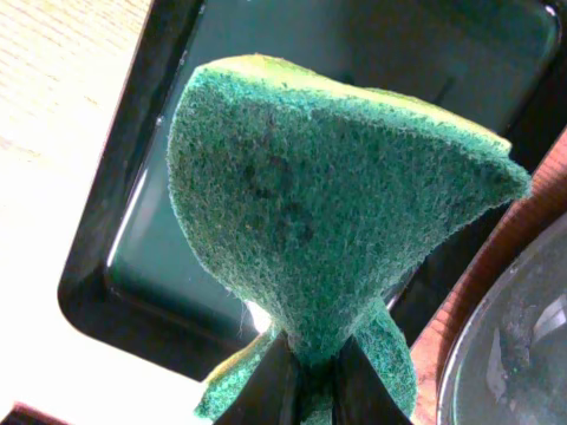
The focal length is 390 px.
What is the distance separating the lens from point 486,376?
0.247 meters

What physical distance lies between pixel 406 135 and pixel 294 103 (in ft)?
0.068

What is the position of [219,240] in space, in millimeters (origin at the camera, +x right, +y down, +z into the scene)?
(-13, 6, 83)

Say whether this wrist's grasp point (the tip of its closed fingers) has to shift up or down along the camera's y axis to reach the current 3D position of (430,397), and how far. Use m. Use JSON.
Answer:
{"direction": "down", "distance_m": 0.098}

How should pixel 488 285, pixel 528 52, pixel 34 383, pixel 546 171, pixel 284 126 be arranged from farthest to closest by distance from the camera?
pixel 34 383 → pixel 488 285 → pixel 546 171 → pixel 528 52 → pixel 284 126

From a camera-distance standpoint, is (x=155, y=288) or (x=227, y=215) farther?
(x=155, y=288)

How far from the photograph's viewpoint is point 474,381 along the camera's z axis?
25.0 cm

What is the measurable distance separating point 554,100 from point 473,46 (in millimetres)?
49

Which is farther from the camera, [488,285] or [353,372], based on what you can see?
[488,285]

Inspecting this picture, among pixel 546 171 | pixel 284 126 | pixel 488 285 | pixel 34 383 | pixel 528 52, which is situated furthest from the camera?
pixel 34 383

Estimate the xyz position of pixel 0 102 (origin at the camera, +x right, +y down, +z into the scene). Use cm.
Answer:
(-15.8, -6.2, 22.7)

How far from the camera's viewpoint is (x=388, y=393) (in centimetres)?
6.2

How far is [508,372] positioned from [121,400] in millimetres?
274

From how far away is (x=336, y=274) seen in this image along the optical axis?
0.077 m

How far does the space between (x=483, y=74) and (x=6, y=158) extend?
0.901ft

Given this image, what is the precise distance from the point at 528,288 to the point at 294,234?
0.217 meters

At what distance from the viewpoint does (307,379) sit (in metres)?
0.086

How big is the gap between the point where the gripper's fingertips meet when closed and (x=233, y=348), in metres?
0.174

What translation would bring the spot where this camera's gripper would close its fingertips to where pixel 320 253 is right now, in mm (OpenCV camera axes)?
(1, -26, -19)

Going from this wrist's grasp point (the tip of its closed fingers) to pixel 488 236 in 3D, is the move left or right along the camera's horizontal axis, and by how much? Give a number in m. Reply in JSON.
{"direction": "right", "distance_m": 0.095}

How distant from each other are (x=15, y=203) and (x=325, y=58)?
0.205m

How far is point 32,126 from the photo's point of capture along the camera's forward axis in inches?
9.05

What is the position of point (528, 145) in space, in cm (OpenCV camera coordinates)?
(12.2, -3.3, 18.0)

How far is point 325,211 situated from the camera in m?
0.072

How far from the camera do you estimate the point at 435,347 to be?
0.250 m

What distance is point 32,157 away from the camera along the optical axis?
0.772ft

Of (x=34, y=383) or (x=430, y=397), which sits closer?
(x=430, y=397)
